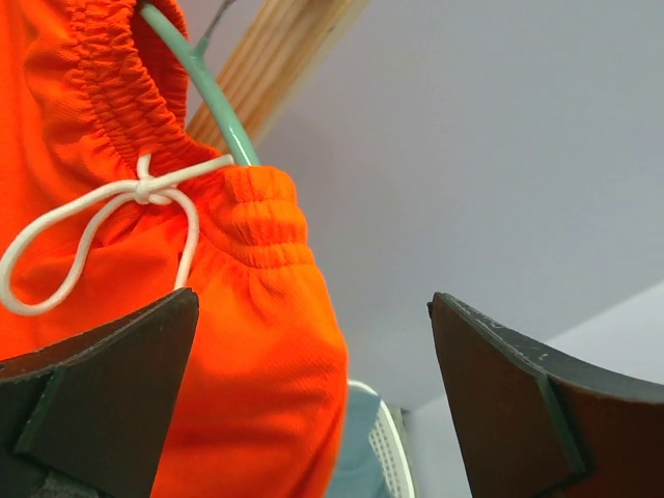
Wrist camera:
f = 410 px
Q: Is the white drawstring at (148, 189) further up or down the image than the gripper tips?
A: Up
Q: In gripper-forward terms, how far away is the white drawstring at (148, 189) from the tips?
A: Approximately 8 centimetres
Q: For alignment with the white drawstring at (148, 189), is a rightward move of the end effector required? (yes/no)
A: No
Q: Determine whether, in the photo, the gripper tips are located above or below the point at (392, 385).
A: Above
